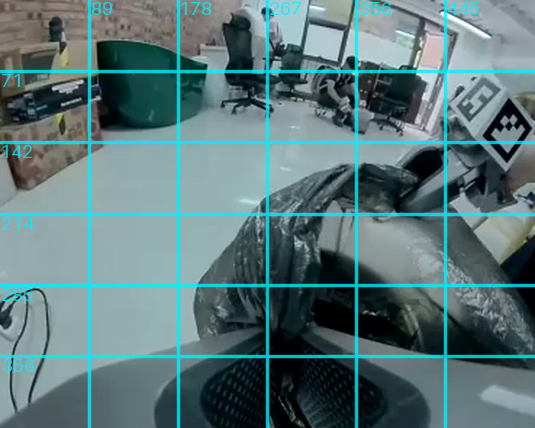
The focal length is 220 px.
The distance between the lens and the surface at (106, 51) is 1.11 m.
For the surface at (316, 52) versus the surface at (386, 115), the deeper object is the surface at (316, 52).
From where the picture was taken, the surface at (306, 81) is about 4.02 m away.
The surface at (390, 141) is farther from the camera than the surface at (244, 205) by 1.70 m.
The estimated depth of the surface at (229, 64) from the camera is 2.24 m.
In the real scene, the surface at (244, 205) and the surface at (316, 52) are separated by 4.85 m, point to point.
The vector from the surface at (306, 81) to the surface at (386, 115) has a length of 1.71 m.
